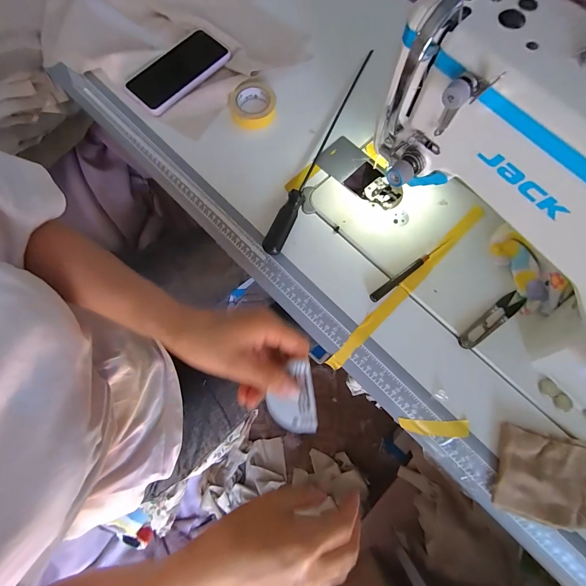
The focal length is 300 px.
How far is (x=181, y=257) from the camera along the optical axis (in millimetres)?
478

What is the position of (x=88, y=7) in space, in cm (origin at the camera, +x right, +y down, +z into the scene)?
(-34.8, -48.6, 50.9)

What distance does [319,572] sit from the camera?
248 mm

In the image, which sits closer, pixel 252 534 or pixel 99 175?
pixel 252 534

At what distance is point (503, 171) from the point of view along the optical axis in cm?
23.0

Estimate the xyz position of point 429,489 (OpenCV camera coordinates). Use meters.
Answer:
(0.359, 0.519, 0.790)

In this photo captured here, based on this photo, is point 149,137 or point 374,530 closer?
point 149,137

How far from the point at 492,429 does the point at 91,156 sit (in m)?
0.828

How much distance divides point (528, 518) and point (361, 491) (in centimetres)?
73.7

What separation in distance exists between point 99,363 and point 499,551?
0.852m

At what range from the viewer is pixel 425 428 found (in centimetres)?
34.9

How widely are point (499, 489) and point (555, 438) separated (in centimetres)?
8.3

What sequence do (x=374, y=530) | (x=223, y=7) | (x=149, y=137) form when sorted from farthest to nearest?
(x=374, y=530) → (x=223, y=7) → (x=149, y=137)

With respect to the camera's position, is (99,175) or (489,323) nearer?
(489,323)

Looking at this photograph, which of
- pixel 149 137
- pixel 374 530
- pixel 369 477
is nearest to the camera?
pixel 149 137

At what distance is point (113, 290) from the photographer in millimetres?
281

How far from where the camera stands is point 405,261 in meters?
0.387

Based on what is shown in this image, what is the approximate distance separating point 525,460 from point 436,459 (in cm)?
8.8

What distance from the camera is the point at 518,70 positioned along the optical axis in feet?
0.637

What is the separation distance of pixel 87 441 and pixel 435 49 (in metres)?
0.403

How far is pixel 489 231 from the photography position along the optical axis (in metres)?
0.394

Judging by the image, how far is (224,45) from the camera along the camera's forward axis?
0.479 meters

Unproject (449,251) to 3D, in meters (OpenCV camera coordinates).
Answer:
(0.206, -0.055, 0.394)
